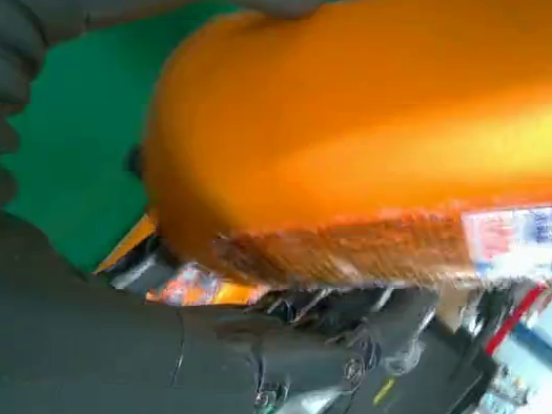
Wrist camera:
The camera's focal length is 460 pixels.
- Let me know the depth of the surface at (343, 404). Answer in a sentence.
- The distance between the lens and the surface at (343, 404) is 105.6 centimeters.
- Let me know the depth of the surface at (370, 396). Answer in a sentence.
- The distance between the lens and the surface at (370, 396) is 103.5 centimeters.
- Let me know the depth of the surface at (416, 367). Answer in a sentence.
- The distance between the lens and the surface at (416, 367) is 100.5 centimeters.
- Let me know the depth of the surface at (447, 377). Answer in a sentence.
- The distance between the lens and the surface at (447, 377) is 94.3 centimeters.
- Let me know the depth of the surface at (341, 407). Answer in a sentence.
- The distance between the lens and the surface at (341, 407) is 105.4 centimeters.
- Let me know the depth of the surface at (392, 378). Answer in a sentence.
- The distance between the lens and the surface at (392, 378) is 102.6 centimeters.
